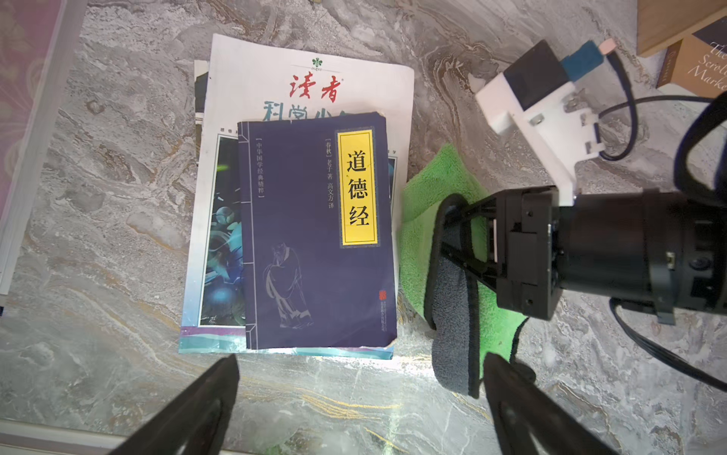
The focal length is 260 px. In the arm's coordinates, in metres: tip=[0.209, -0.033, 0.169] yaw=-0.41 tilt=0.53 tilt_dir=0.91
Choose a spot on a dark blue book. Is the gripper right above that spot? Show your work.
Dark blue book: at (319, 292)
Going straight down, the gripper lands at: (340, 293)
Gap right in the picture ≈ -0.018 m
Gap up in the picture ≈ 0.000 m
Picture right, in the arm's axes = (cos(yaw), sin(yaw)) = (cos(-0.41), sin(-0.41)) = (0.917, -0.399)
Picture up, in the arm's axes = (-sin(yaw), cos(yaw)) = (0.399, 0.917)
Move = gap right * picture right + gap up * picture up = -0.018 * (0.917, -0.399) + 0.000 * (0.399, 0.917) = (-0.017, 0.007) m
New position = tip + move = (0.209, -0.033) + (-0.017, 0.007) = (0.192, -0.026) m
Length of the move = sqrt((-0.017)^2 + 0.007^2) = 0.018 m
Lined up (within 0.02 m)? 0.018 < 0.02, so yes
